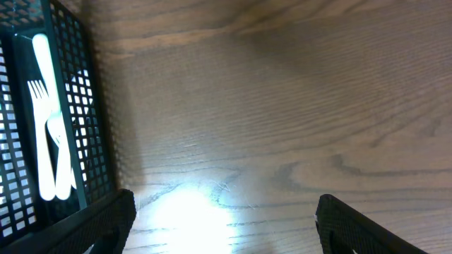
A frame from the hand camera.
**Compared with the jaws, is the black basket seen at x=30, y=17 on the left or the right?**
Left.

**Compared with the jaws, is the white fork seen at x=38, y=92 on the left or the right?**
Left.

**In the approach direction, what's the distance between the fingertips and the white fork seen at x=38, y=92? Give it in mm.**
Approximately 214 millimeters.

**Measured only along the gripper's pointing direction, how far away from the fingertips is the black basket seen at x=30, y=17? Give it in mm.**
Approximately 245 millimeters.

